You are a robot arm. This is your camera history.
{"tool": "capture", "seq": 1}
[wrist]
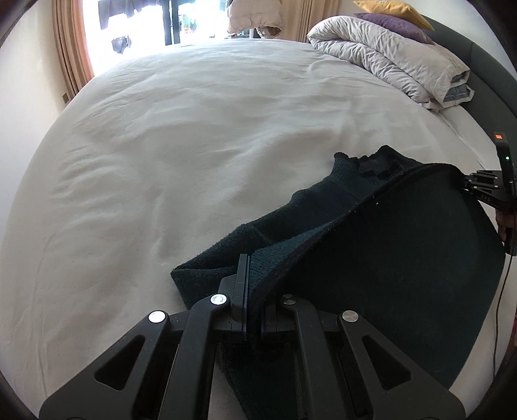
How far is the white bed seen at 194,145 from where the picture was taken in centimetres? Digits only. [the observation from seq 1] 23.9
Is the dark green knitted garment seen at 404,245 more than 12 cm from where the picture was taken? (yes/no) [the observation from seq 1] Yes.
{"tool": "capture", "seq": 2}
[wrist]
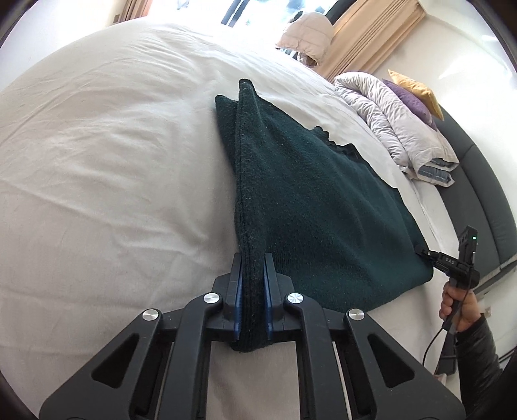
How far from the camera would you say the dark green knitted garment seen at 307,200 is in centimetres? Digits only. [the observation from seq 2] 19.1
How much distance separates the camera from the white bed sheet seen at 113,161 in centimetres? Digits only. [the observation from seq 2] 12.4
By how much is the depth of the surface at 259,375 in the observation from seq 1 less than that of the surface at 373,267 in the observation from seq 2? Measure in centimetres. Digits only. 11.0
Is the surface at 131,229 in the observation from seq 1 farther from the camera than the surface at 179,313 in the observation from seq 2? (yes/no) Yes.
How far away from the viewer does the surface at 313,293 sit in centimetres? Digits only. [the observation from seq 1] 12.9
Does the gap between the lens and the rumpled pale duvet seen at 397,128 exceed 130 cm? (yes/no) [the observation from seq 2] No.
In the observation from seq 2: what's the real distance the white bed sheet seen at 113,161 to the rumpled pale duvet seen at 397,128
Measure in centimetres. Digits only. 123.0
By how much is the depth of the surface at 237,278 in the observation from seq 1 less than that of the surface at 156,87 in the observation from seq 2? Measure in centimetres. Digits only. 10.3
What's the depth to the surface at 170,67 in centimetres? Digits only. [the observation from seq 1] 47.3
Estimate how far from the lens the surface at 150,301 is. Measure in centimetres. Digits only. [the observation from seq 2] 9.5
